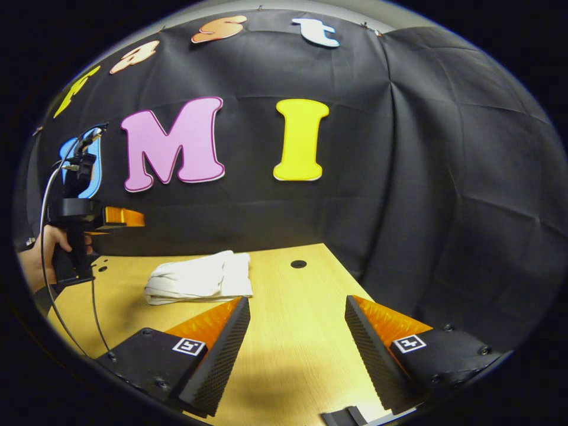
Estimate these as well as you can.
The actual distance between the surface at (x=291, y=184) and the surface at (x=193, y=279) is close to 0.45 m.
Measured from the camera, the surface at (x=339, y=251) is 0.72 m away.
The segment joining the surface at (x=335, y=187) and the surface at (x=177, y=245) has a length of 0.61 m.
